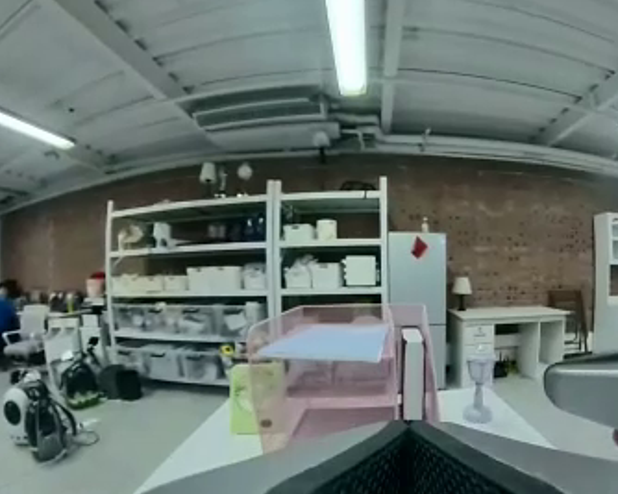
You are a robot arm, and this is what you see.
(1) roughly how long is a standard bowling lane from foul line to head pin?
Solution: about 60 feet (18 m)
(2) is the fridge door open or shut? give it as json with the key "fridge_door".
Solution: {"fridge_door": "shut"}
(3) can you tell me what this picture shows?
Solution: it's a wrist-camera view of a workshop-like room with a brick wall, white shelves full of bins, a fridge, a desk, and a white table up close with a pink see-through organizer on it.
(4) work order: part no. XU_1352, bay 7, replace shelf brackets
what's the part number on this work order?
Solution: the part number is XU_1352.
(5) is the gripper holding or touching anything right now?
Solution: nothing that i can see
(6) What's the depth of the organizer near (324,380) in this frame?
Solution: ~0.41 metres.
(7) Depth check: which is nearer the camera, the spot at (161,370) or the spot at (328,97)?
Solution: The spot at (328,97).
